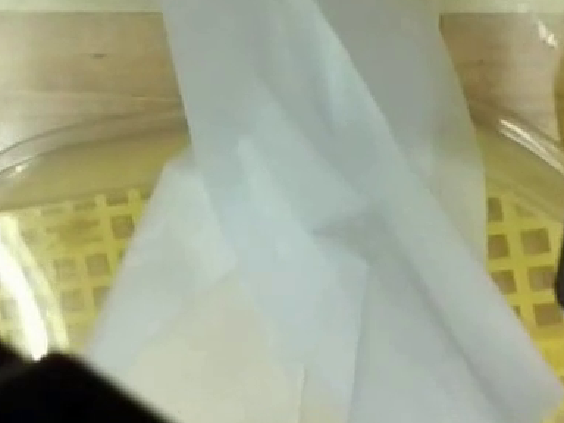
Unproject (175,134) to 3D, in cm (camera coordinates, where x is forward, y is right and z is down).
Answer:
(34.9, -3.4, -2.5)

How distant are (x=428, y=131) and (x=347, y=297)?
0.169 ft

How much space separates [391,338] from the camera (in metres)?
0.242

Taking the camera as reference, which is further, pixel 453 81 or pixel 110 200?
pixel 110 200

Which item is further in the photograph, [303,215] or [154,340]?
[154,340]

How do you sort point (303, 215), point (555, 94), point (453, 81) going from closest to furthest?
point (303, 215)
point (453, 81)
point (555, 94)

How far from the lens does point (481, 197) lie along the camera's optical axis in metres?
0.273

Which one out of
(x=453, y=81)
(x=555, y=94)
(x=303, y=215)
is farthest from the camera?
(x=555, y=94)

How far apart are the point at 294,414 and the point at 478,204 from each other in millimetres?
75

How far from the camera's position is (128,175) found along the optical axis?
1.144 ft

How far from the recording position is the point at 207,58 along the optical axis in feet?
0.919

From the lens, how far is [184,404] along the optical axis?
294 mm

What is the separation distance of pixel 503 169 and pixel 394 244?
9.3cm

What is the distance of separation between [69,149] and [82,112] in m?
0.013

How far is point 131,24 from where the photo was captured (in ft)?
1.131

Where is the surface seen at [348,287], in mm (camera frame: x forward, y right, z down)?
(246, 14, 16)

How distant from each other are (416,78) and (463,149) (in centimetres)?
2.1

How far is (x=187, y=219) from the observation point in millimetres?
280

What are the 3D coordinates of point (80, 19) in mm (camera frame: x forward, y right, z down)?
(346, -66, -63)

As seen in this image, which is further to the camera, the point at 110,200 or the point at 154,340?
the point at 110,200

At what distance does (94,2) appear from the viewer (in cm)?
34.4

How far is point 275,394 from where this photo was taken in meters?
0.297

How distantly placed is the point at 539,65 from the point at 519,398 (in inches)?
4.67
